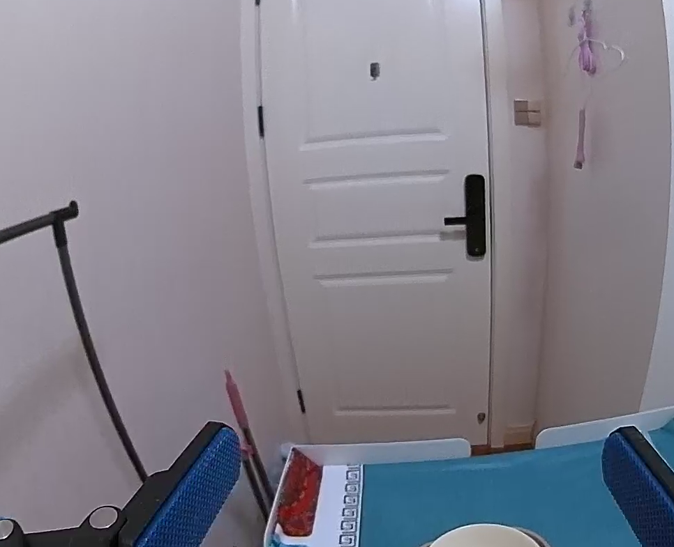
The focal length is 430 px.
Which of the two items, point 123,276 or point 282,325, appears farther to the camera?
point 282,325

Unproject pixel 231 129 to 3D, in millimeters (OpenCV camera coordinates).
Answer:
(-357, -472, 1317)

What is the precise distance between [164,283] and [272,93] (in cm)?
78.7

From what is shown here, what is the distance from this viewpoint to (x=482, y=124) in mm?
1271

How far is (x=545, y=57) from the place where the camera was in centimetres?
116.3

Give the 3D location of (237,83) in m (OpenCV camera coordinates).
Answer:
(-0.363, -0.649, 1.334)

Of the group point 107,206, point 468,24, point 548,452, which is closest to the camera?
point 548,452

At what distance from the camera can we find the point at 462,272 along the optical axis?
4.538ft

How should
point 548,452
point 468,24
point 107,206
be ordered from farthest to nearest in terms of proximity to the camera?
point 468,24, point 107,206, point 548,452

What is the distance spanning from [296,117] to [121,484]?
119.6 centimetres

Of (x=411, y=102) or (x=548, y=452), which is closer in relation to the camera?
(x=548, y=452)

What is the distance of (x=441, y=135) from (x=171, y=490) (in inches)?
54.09

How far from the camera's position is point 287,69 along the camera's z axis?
1363mm

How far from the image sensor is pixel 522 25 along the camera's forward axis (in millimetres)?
1179

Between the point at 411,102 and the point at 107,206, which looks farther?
the point at 411,102

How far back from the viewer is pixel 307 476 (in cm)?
60.8

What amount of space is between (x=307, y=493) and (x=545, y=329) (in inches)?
42.84

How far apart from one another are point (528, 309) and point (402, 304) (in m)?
0.444

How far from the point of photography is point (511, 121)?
123.9cm

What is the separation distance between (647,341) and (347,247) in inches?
39.66

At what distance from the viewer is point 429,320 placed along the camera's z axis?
4.726 ft

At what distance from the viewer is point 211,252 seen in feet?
3.912

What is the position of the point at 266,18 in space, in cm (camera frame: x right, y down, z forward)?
(-29.5, -92.0, 133.3)
